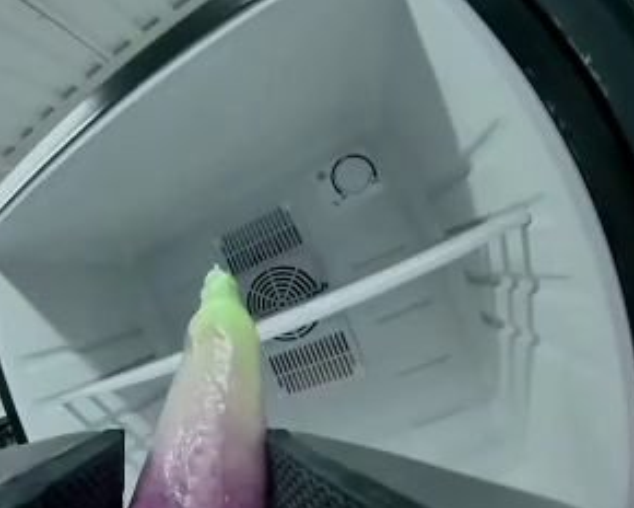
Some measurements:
Q: Point to the open fridge, then give the depth in centimeters.
A: (x=453, y=132), 22.3 cm
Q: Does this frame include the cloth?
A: no
Q: Quick check: how far is the surface at (x=5, y=60) from the surface at (x=394, y=195) in centimeters?
A: The actual distance between the surface at (x=5, y=60) and the surface at (x=394, y=195) is close to 224.6 cm.
